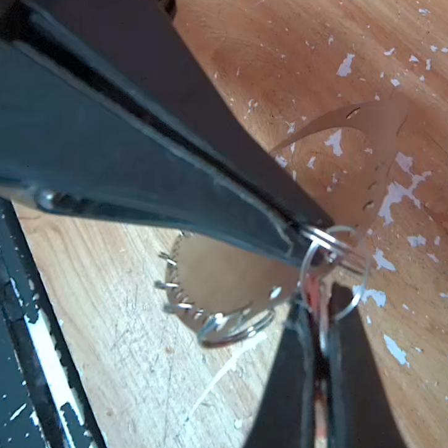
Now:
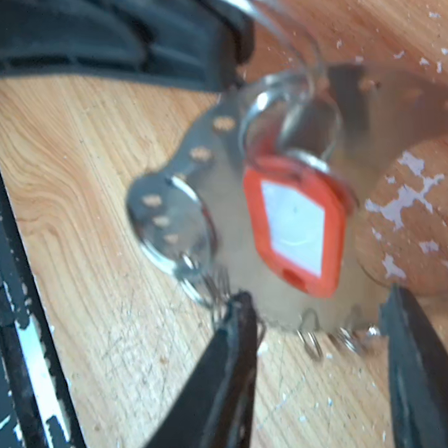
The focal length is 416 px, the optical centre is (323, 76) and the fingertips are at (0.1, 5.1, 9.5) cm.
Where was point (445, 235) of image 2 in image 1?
[432, 230]
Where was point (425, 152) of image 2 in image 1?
[414, 150]
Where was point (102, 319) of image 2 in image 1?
[109, 313]
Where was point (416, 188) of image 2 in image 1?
[405, 185]
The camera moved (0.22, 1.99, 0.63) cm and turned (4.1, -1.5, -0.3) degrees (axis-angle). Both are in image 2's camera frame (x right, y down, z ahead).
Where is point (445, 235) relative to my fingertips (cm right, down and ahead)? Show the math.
Match in image 1: (432, 230)
Lens distortion: small
With the camera's turn undone = (432, 230) rotated by (-4.1, 1.5, 0.3) degrees = (446, 267)
Shift in y = 267 − 235 = 32 px
Pixels from centre = 267 − 76 = 191 px
Depth = (focal length × move down − pixels from centre × move ahead) ÷ shift = (416 × 1.99 − 191 × 0.63) ÷ 32 = (827.84 − 120.33) ÷ 32 = 707.51 ÷ 32 = 22.1 cm
Right of the camera ≈ 6.5 cm
Down from the camera ≈ 7.9 cm
Offset = (right, down, depth) − fingertips = (6.5, 7.9, 22.1) − (0.1, 5.1, 9.5) = (6.4, 2.8, 12.6) cm
Is that point where the fingertips would close? no
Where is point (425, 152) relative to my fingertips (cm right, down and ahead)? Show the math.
Match in image 1: (414, 150)
Lens distortion: small
With the camera's turn undone = (414, 150) rotated by (-4.1, 1.5, 0.3) degrees = (427, 182)
Shift in y = 182 − 152 = 30 px
Pixels from centre = 182 − 76 = 106 px
Depth = (focal length × move down − pixels from centre × move ahead) ÷ shift = (416 × 1.99 − 106 × 0.63) ÷ 30 = (827.84 − 66.78) ÷ 30 = 761.06 ÷ 30 = 25.4 cm
Right of the camera ≈ 6.2 cm
Down from the camera ≈ 4.3 cm
Offset = (right, down, depth) − fingertips = (6.2, 4.3, 25.4) − (0.1, 5.1, 9.5) = (6.1, -0.8, 15.9) cm
Is that point where the fingertips would close? no
